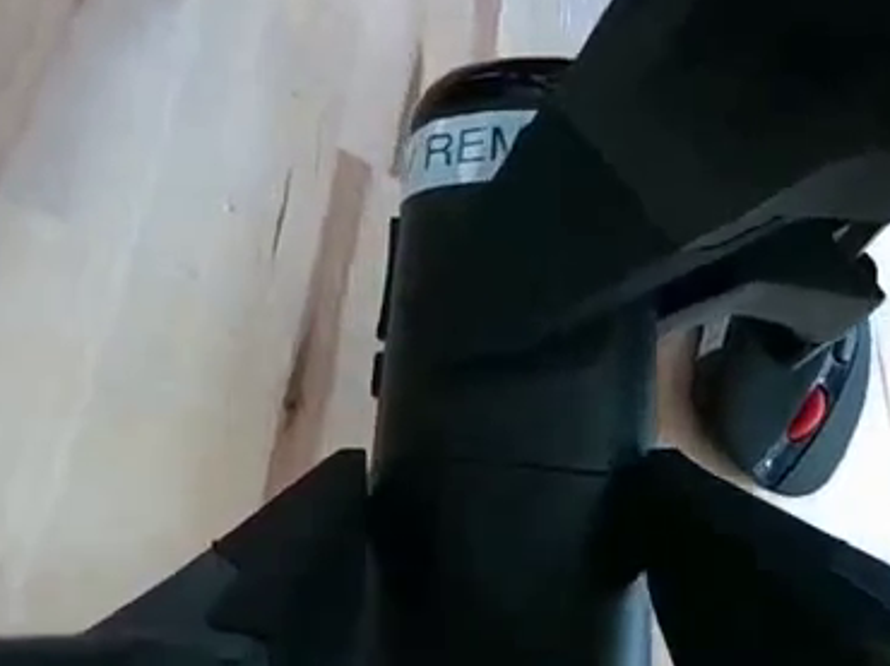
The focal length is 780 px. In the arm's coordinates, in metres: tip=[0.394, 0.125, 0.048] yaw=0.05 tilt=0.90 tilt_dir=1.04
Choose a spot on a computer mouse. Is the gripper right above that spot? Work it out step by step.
Computer mouse: pixel (807, 402)
Spot straight below the gripper: (519, 484)
Offset right in the image: about 0.144 m
Offset up in the image: about 0.047 m
Image right, in the arm's axes = (cos(yaw), sin(yaw)) = (cos(0.05), sin(0.05)) = (0.999, 0.050)
Image up, in the arm's axes = (-sin(yaw), cos(yaw)) = (-0.050, 0.999)
Move = offset right * image right + offset up * image up = 0.144 * (0.999, 0.050) + 0.047 * (-0.050, 0.999) = (0.142, 0.054) m
New position = tip + move = (0.394, 0.125) + (0.142, 0.054) = (0.536, 0.179) m
Length of the move = sqrt(0.142^2 + 0.054^2) = 0.152 m
Lined up (within 0.02 m)? 0.152 >= 0.02, so no
